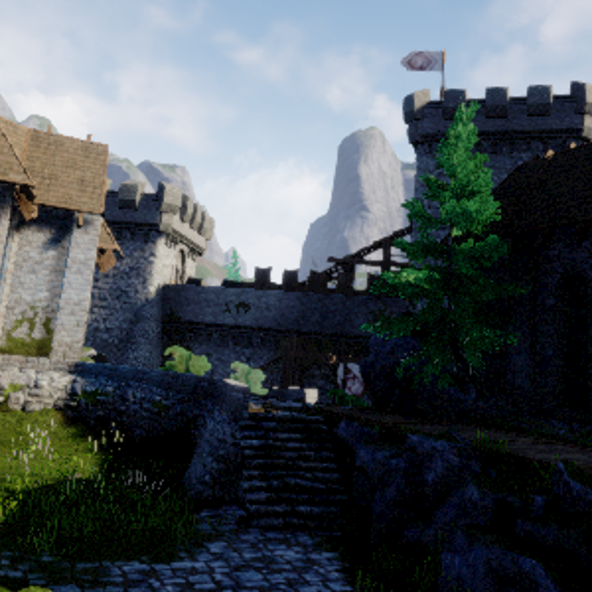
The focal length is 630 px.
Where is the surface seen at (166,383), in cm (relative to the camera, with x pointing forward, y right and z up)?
(2001, -391, -257)

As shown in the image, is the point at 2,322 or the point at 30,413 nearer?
the point at 30,413

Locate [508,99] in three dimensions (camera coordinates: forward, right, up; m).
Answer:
(36.78, 12.97, 12.04)

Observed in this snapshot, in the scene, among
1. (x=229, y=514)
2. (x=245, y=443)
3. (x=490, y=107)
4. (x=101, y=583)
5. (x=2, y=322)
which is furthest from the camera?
(x=490, y=107)

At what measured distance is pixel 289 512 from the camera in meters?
13.8

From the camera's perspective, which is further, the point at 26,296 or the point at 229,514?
the point at 26,296

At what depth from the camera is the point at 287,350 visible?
39738 mm

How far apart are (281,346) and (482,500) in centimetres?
3324

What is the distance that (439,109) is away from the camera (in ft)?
127

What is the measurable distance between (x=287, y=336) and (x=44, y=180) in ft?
74.1

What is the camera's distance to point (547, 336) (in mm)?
18845

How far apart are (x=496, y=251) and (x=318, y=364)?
2525 centimetres

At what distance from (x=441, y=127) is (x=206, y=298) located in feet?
64.9

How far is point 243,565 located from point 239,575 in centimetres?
48

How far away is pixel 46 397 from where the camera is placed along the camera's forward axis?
20.8 m

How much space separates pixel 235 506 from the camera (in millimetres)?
15023

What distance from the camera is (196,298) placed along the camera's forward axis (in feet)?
148

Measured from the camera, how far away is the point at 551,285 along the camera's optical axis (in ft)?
61.8

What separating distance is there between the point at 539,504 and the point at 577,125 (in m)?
31.8

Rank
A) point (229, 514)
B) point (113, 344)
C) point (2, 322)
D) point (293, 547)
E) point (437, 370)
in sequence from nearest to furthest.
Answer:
1. point (293, 547)
2. point (229, 514)
3. point (437, 370)
4. point (2, 322)
5. point (113, 344)

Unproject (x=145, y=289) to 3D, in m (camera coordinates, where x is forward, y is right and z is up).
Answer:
(44.32, -10.31, 0.72)

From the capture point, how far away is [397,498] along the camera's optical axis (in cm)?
1267
